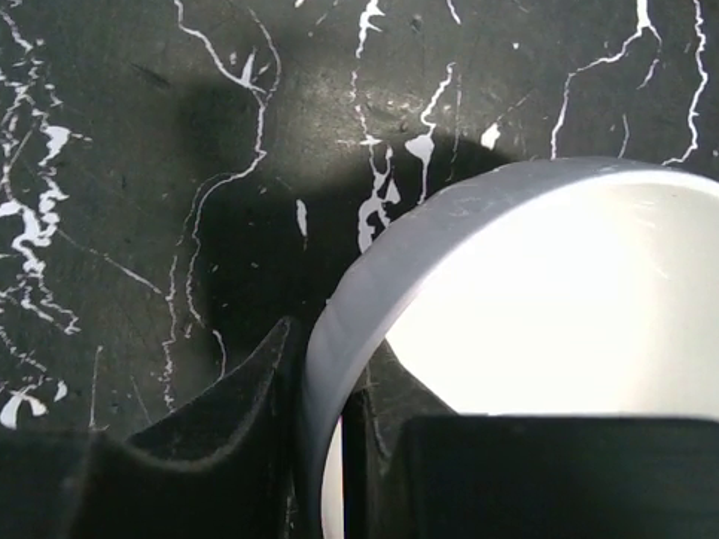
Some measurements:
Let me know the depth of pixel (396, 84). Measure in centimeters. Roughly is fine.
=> Approx. 16 cm.
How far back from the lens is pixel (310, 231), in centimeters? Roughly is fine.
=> Approx. 17 cm.
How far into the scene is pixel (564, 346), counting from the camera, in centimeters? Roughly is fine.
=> Approx. 17 cm.
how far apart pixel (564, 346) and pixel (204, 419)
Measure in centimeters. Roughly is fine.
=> Approx. 12 cm.
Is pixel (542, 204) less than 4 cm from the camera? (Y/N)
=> N.
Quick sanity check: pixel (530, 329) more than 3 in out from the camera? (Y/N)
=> Y.
